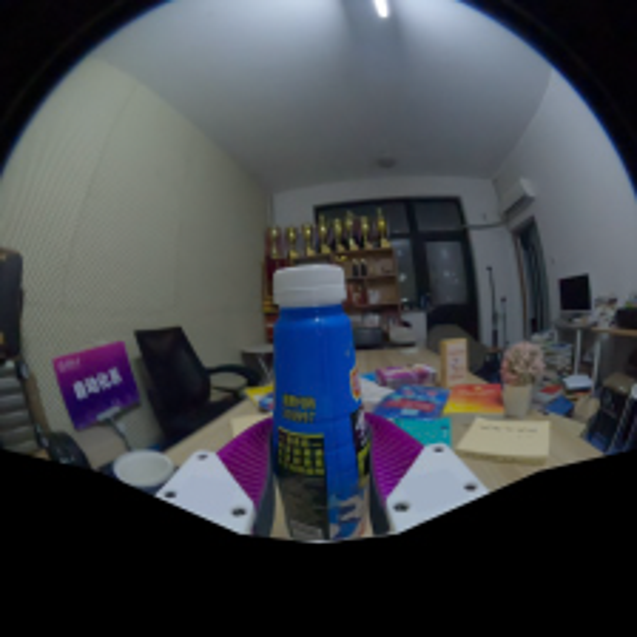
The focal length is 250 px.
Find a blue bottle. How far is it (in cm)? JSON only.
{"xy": [314, 399], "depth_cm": 9.5}
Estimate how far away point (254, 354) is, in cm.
282.2
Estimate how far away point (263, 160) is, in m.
2.68
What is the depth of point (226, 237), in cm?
253.2
